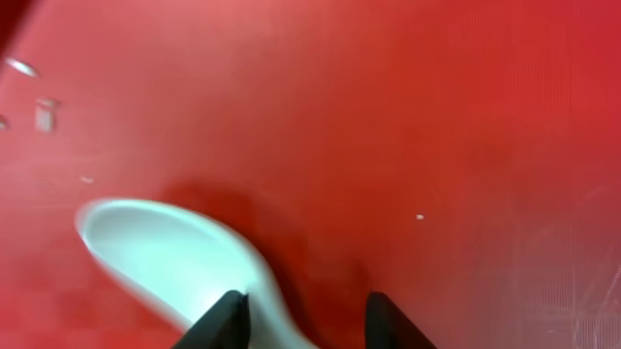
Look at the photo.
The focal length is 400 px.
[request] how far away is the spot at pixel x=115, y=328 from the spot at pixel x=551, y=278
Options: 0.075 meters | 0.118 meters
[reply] 0.118 meters
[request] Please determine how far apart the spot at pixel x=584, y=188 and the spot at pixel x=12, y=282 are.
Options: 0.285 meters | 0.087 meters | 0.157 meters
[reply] 0.157 meters
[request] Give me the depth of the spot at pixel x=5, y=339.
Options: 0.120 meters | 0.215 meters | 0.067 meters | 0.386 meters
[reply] 0.120 meters
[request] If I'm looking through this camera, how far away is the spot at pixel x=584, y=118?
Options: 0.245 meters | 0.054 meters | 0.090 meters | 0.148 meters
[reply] 0.090 meters
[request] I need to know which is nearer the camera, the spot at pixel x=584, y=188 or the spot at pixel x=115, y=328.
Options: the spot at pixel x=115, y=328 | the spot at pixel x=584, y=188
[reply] the spot at pixel x=584, y=188
